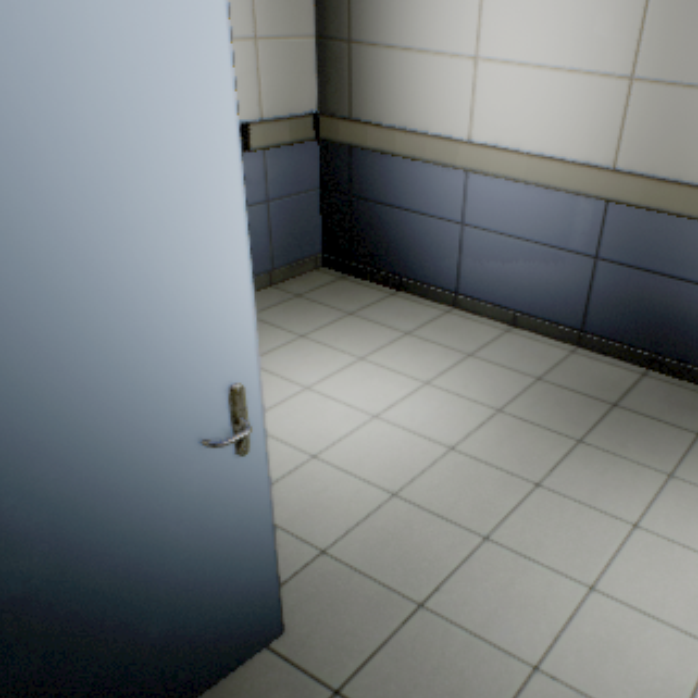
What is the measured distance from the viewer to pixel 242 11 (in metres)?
4.78

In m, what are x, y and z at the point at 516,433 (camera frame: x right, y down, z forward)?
(0.91, 0.47, 3.66)

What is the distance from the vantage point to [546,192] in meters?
4.48

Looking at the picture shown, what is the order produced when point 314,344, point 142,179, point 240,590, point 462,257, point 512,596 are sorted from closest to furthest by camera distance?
point 142,179
point 240,590
point 512,596
point 314,344
point 462,257

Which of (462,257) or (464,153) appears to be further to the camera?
(462,257)

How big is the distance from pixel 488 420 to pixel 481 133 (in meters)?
1.96

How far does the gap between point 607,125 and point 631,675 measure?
3106 mm

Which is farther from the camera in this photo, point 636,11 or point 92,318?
point 636,11

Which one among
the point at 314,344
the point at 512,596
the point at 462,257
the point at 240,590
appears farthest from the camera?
the point at 462,257

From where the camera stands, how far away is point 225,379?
1.88m

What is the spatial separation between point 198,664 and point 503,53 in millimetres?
3820

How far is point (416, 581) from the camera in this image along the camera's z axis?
268cm

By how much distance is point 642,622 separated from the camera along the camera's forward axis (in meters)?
2.44

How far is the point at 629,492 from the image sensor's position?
3.18 metres

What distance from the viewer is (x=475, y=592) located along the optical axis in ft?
8.56

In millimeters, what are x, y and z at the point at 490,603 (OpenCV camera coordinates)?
(554, 999, 2555)

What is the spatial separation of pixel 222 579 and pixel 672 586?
1.80 m

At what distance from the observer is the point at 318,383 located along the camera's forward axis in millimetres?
4169

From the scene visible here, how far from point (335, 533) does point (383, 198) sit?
305cm

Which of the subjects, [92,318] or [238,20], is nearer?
[92,318]

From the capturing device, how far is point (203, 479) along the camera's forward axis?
1931mm

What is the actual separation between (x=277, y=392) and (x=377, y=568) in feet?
5.10

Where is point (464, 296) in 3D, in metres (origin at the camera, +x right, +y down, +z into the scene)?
(0.86, -0.35, 5.14)
